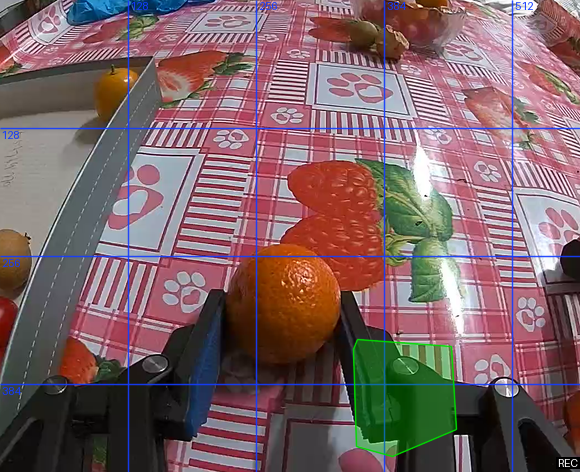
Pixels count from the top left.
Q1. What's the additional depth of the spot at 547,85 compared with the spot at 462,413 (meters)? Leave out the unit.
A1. 0.219

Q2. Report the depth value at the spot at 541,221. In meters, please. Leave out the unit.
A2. 0.163

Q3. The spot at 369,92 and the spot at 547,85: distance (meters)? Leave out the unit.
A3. 0.262

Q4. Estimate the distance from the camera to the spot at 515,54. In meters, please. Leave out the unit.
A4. 0.328

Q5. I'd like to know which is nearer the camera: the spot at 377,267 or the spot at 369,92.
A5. spot at 377,267

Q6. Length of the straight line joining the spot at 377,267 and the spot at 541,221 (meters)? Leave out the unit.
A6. 0.115

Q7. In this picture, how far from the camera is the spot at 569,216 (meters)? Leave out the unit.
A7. 0.167

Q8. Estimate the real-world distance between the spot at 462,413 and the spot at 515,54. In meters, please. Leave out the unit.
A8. 0.458

